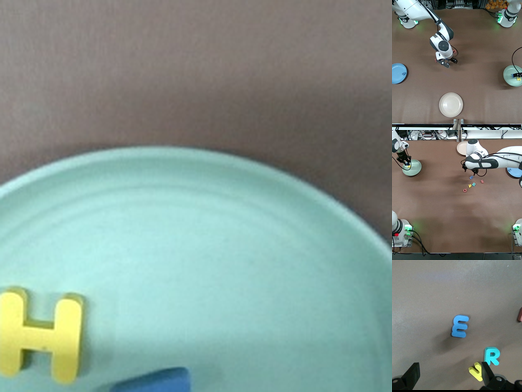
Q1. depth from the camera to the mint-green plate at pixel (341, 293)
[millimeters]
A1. 220

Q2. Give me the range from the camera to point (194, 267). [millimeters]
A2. 223

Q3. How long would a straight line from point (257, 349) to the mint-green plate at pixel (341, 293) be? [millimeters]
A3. 36

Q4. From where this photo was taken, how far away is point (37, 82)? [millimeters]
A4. 217

